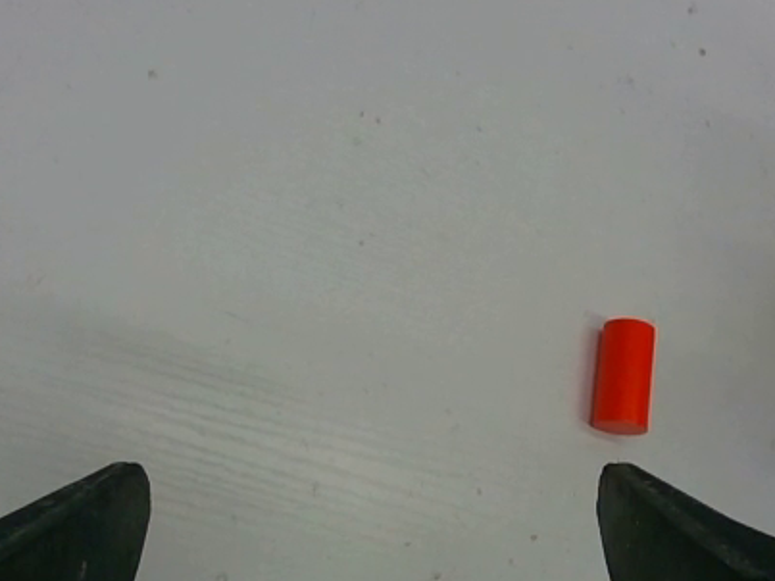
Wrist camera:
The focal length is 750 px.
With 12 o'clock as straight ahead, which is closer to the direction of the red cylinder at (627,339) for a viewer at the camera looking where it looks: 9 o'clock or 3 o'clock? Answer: 3 o'clock
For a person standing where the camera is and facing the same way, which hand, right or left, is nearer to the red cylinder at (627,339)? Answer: right
